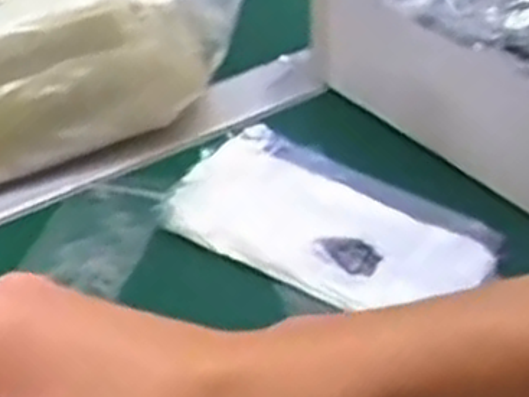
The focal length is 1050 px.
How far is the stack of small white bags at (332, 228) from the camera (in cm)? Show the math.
Edge pixels: (200, 160), (482, 284)
Actual size ~ 17.2 cm
Apparent size = sqrt((482 - 200)**2 + (284 - 160)**2) = 308 px
Distance from the camera = focal length * actual size / apparent size = 1050 * 17.2 / 308 = 58.6 cm
